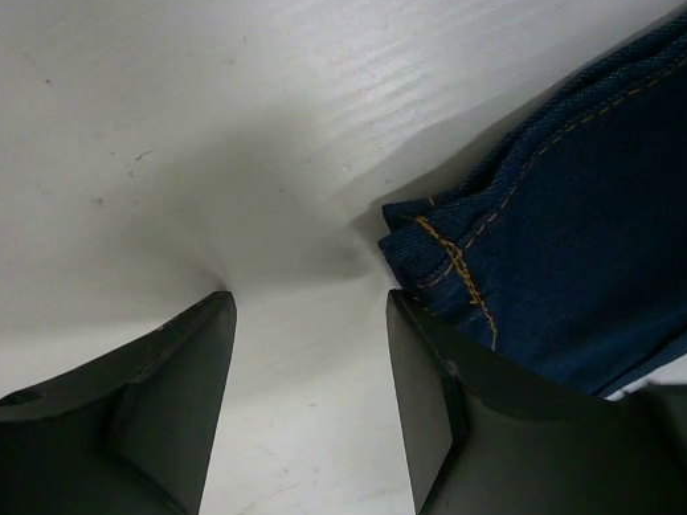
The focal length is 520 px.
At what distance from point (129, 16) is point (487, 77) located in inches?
3.30

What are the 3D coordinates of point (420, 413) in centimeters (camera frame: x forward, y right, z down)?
(10.4, 1.5, 3.1)

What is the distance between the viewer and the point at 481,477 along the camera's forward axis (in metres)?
0.07

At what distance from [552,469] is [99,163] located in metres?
0.11

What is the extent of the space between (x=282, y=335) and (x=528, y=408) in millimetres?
112

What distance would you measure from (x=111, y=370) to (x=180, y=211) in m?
0.05

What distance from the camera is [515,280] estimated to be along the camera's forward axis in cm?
16.7

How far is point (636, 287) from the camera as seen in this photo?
0.19 m

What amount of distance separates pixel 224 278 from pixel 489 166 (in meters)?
0.08

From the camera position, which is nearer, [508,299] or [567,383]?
[508,299]

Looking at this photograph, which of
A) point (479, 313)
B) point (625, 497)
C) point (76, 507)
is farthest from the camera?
point (479, 313)

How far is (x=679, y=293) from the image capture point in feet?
0.64

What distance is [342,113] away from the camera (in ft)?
0.41

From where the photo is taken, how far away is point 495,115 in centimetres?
13.7

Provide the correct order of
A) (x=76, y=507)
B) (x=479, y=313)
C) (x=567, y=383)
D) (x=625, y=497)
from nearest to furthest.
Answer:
1. (x=625, y=497)
2. (x=76, y=507)
3. (x=479, y=313)
4. (x=567, y=383)

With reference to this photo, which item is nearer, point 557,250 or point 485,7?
point 485,7

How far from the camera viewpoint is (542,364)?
0.655 feet

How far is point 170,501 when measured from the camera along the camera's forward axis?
9.6 centimetres

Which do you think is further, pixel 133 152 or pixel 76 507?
pixel 133 152

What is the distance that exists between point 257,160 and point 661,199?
0.13m

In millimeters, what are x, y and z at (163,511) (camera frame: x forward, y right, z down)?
(93, -33, 46)

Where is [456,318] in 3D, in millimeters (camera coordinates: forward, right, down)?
(157, 34, 18)

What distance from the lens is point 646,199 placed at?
167 mm
